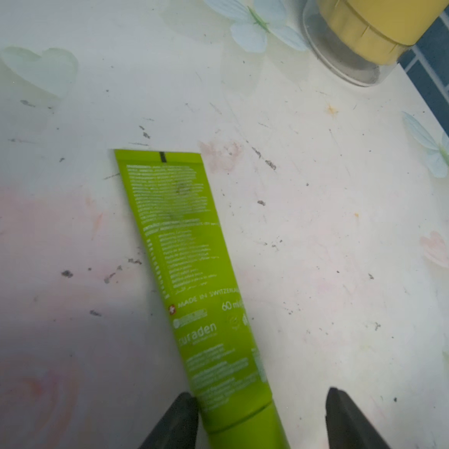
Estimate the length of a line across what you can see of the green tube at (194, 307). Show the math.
True span: about 3.2 cm
Endpoints: (168, 316), (240, 294)
Span in the image = sqrt((240 - 168)^2 + (316 - 294)^2) = 75 px
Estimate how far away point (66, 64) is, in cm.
14.7
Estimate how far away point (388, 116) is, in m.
0.285
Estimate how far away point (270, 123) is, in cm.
20.0
